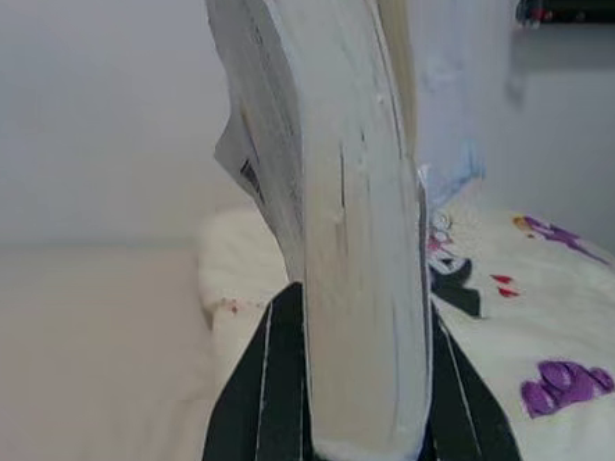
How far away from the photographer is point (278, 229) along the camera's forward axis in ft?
0.431

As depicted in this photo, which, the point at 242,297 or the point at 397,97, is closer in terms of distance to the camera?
the point at 397,97

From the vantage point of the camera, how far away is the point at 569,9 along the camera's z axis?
0.834 metres

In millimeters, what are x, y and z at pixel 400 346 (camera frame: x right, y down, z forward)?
(11, 14, 70)

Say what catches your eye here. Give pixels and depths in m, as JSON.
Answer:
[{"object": "book", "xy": [340, 143], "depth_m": 0.071}]

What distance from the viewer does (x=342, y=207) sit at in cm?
7.1

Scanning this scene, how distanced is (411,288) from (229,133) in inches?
3.18

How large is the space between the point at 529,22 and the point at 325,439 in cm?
92.0

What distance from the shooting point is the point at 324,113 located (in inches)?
2.84

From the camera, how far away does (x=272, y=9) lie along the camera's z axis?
0.243 ft

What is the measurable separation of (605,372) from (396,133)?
493mm

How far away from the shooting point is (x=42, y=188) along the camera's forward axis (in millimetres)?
826

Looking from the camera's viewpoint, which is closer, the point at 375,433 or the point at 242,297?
the point at 375,433

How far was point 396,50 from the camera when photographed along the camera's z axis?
75 mm

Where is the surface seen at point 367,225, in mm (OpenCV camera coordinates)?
(7, -1, 70)

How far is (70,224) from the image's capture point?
84.5cm

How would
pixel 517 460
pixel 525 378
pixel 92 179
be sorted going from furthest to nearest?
pixel 92 179
pixel 525 378
pixel 517 460

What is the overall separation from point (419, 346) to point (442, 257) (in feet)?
2.214
